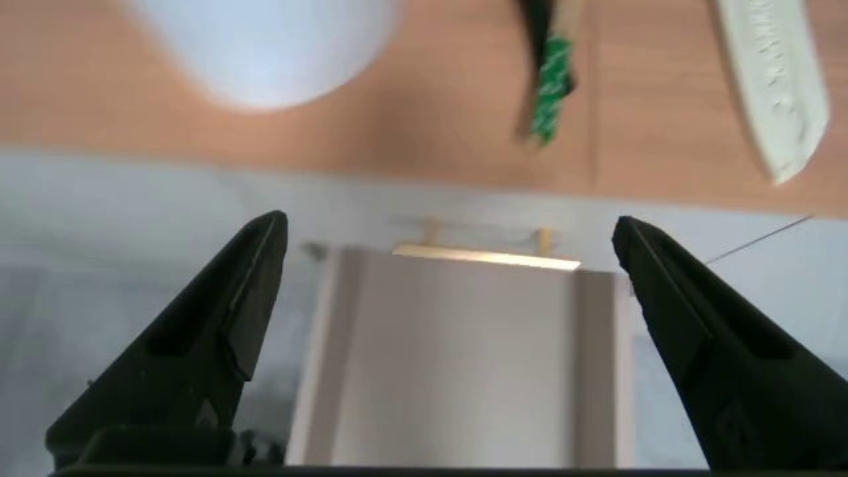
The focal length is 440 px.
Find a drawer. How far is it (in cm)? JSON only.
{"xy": [469, 372], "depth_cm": 60.4}
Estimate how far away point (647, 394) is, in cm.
88.7
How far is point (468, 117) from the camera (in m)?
0.26
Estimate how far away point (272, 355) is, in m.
0.96
